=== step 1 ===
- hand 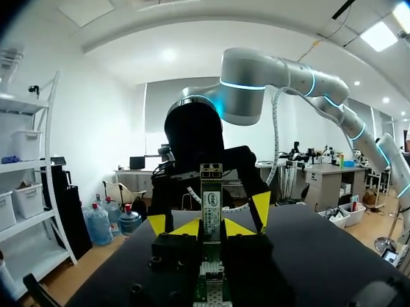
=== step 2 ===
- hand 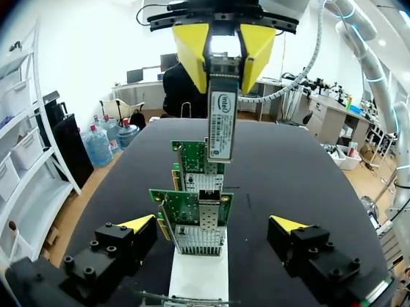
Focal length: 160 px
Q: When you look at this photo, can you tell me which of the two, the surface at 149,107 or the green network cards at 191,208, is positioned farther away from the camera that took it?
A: The surface at 149,107.
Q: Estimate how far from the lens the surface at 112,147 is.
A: 5.5 ft.
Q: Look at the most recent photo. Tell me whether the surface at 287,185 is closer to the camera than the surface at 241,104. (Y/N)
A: Y.
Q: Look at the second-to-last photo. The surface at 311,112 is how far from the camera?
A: 8.8 ft.
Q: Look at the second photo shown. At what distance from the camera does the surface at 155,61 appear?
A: 8.4 ft.
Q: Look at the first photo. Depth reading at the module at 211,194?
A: 0.3 ft.
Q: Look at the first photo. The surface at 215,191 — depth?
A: 0.3 ft.
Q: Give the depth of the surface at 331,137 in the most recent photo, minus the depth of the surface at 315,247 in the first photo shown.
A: 4.1 ft.
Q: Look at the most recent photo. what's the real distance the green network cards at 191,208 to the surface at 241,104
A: 9.9 ft.
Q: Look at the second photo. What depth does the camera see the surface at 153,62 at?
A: 8.4 ft.
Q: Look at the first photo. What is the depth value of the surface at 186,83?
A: 10.0 ft.
